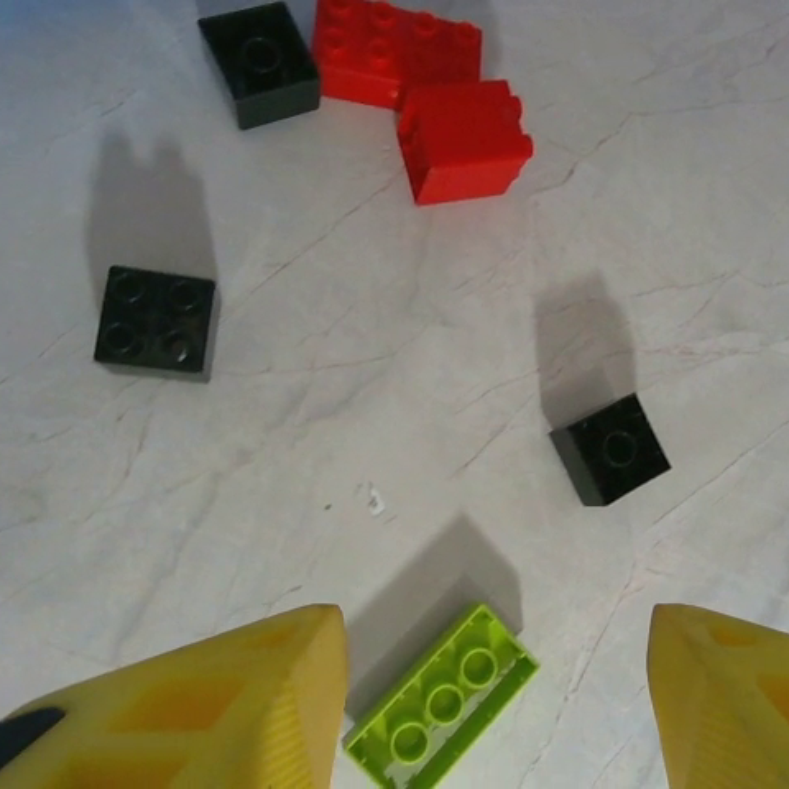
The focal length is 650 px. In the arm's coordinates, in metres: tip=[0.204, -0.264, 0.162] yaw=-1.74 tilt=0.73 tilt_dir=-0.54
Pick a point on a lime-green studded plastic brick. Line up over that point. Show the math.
Lime-green studded plastic brick: pixel (415, 735)
Where the gripper would land: (369, 581)
Error right in the image ≈ 0.015 m
Error up in the image ≈ -0.049 m
Image right, in the arm's axes = (cos(yaw), sin(yaw)) = (cos(-1.74), sin(-1.74)) = (-0.168, -0.986)
Image up, in the arm's axes = (-sin(yaw), cos(yaw)) = (0.986, -0.168)
Move = error right × image right + error up × image up = 0.015 × (-0.168, -0.986) + (-0.049) × (0.986, -0.168) = (-0.051, -0.007) m
New position = tip + move = (0.204, -0.264) + (-0.051, -0.007) = (0.153, -0.271) m
Distance to move = √((-0.051)² + (-0.007)²) = 0.051 m
Lined up before moving (within 0.02 m)? 0.051 ≥ 0.02, so no
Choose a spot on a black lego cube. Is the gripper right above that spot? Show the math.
Black lego cube: pixel (609, 451)
Where the gripper would land: (369, 581)
Error right in the image ≈ 0.083 m
Error up in the image ≈ 0.046 m
Image right, in the arm's axes = (cos(yaw), sin(yaw)) = (cos(-1.74), sin(-1.74)) = (-0.168, -0.986)
Image up, in the arm's axes = (-sin(yaw), cos(yaw)) = (0.986, -0.168)
Move = error right × image right + error up × image up = 0.083 × (-0.168, -0.986) + 0.046 × (0.986, -0.168) = (0.031, -0.090) m
New position = tip + move = (0.204, -0.264) + (0.031, -0.090) = (0.235, -0.354) m
Distance to move = √(0.031² + (-0.090)²) = 0.095 m
Lined up (within 0.02 m)? 0.095 ≥ 0.02, so no
